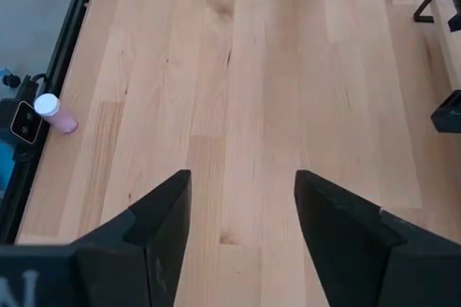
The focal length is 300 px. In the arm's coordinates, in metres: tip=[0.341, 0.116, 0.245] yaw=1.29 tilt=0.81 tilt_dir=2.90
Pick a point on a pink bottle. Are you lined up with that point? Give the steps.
Pink bottle: at (56, 114)
Where the gripper would land if lowered straight down: (228, 250)
Offset right in the picture ≈ -0.199 m
Offset up in the picture ≈ 0.144 m
Picture right, in the arm's axes = (cos(yaw), sin(yaw)) = (cos(1.29), sin(1.29)) = (0.277, 0.961)
Picture up, in the arm's axes = (-sin(yaw), cos(yaw)) = (-0.961, 0.277)
Move = offset right * picture right + offset up * picture up = -0.199 * (0.277, 0.961) + 0.144 * (-0.961, 0.277) = (-0.194, -0.151) m
New position = tip + move = (0.341, 0.116) + (-0.194, -0.151) = (0.147, -0.035) m
Length of the move = sqrt((-0.194)^2 + (-0.151)^2) = 0.246 m
Lined up (within 0.02 m)? 0.246 >= 0.02, so no
